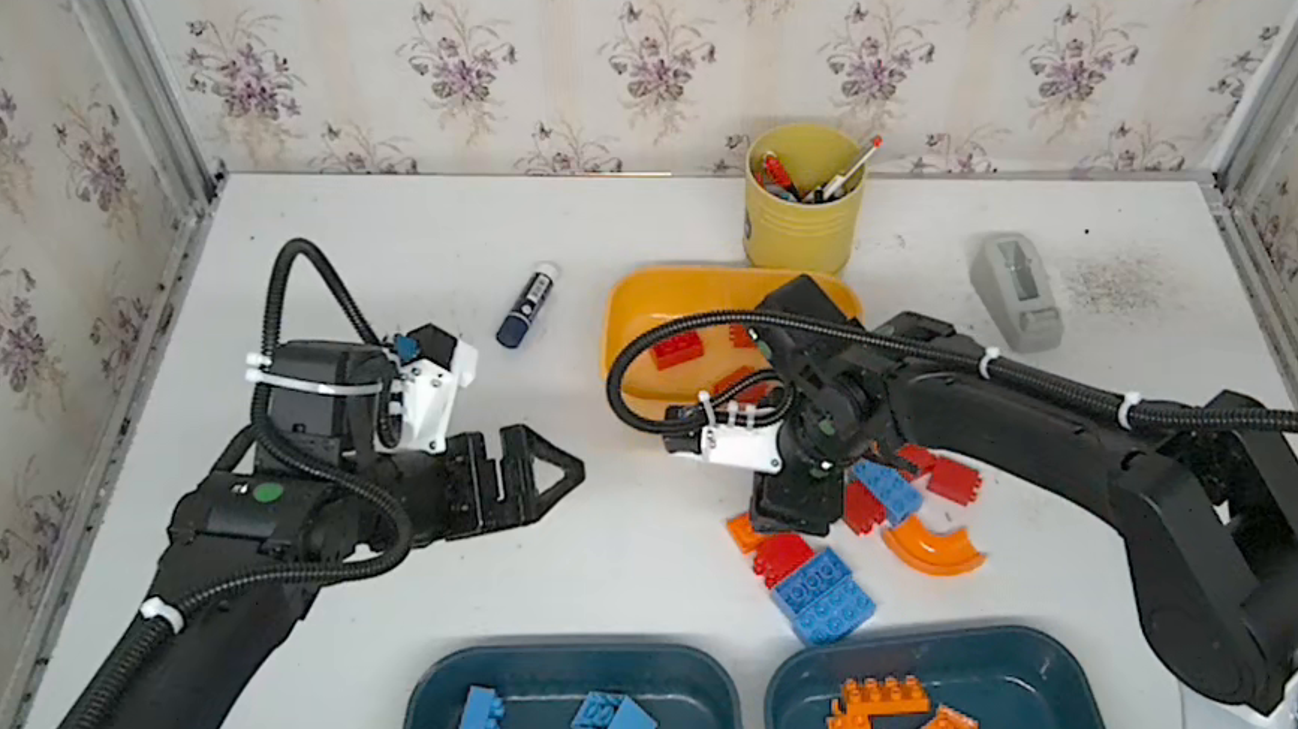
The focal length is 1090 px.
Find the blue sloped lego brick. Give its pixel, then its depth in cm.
(623, 723), 82.3 cm
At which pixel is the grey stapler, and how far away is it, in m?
(1006, 267), 1.117 m
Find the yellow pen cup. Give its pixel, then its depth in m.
(806, 183), 1.101 m
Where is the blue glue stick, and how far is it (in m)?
(527, 301), 1.099 m
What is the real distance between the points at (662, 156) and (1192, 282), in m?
0.59
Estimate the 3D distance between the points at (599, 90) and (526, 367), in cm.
31.8
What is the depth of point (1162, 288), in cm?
115.4
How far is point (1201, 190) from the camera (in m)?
1.25
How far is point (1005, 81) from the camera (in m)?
1.20
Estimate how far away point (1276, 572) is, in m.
0.54
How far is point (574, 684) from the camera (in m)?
0.85
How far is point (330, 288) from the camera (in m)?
0.74
